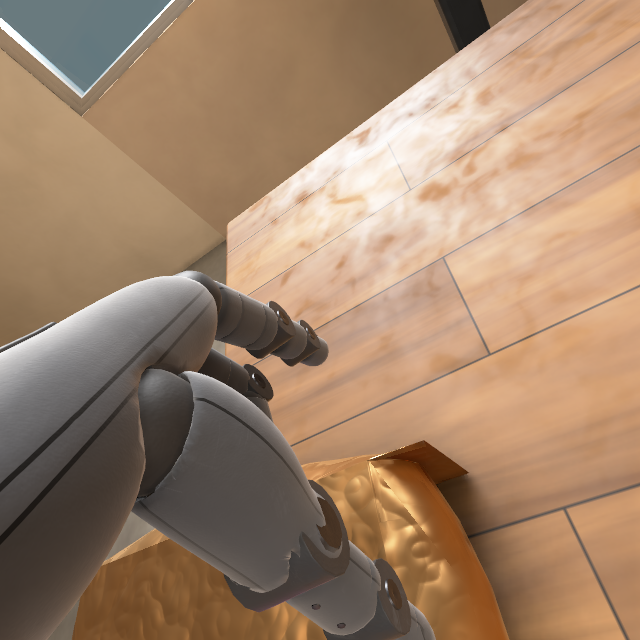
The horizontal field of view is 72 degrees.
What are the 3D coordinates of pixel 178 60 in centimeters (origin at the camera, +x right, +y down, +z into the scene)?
(-52.6, -96.5, 164.4)

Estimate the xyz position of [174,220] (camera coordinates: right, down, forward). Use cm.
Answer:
(-70.9, -48.5, 215.2)

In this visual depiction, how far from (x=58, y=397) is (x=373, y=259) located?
0.319 meters

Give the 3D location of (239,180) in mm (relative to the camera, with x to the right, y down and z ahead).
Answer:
(-371, -644, 2039)

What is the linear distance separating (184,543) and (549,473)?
192 millimetres

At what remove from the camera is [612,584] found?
18.3 cm

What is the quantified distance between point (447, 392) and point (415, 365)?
1.21 inches

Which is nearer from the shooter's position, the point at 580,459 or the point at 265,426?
the point at 265,426

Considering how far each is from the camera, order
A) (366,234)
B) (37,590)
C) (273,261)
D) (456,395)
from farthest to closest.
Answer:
1. (273,261)
2. (366,234)
3. (456,395)
4. (37,590)

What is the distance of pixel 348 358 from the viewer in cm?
33.0

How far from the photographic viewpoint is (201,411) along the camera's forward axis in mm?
84

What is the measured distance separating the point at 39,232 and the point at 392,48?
1780 millimetres

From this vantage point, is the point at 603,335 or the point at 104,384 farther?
the point at 603,335

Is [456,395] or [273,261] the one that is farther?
[273,261]

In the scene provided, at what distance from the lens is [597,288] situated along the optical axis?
0.811 ft

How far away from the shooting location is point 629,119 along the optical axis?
0.289 meters

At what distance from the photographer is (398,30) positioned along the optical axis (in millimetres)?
1665

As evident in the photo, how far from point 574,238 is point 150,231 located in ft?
7.175

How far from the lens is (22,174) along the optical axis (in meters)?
1.886

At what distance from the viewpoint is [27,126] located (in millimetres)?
1746

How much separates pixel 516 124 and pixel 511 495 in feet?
0.914

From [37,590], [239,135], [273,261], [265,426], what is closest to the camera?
[37,590]

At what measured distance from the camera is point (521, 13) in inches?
16.33
